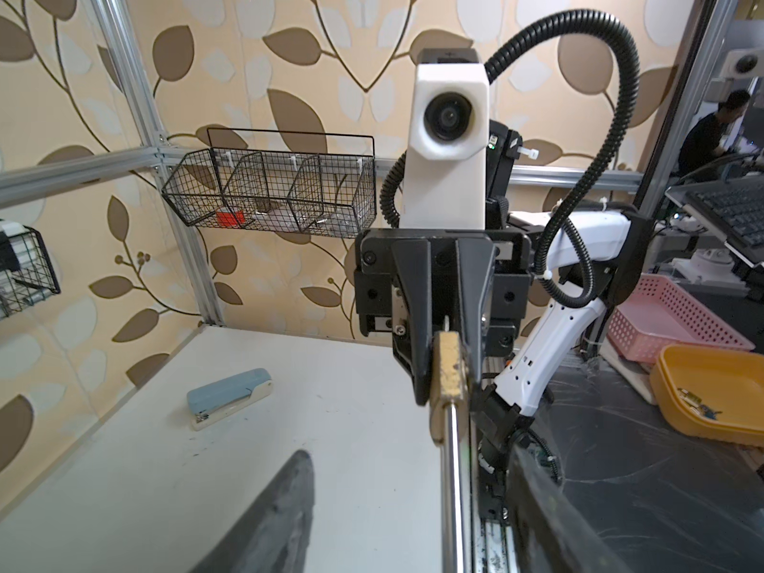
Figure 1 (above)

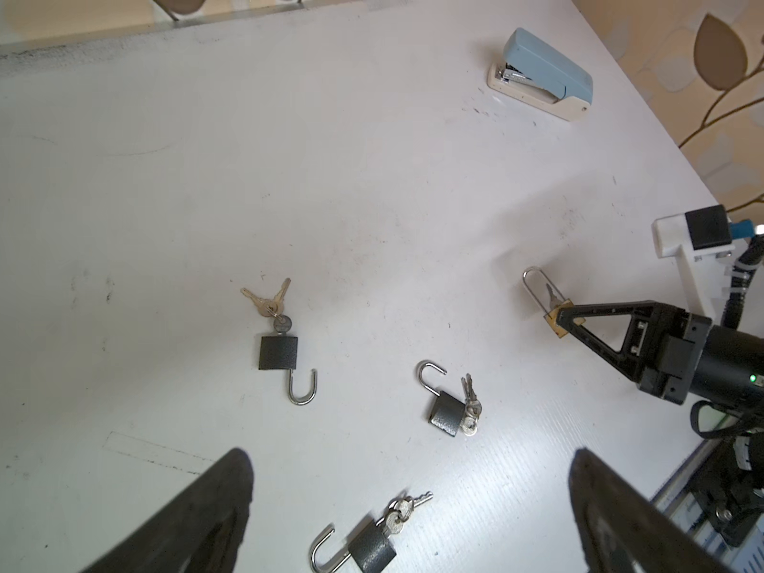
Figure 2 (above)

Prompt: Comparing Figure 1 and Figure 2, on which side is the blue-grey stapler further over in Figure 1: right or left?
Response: left

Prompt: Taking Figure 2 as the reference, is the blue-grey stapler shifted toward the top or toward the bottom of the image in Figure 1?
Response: toward the bottom

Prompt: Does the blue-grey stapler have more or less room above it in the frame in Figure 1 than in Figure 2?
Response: more

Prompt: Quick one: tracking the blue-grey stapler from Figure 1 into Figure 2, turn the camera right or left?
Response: right

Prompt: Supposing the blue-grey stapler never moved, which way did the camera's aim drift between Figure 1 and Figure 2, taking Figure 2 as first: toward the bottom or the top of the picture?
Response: the top

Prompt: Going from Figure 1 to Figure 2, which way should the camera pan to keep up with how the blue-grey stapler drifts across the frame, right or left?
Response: right

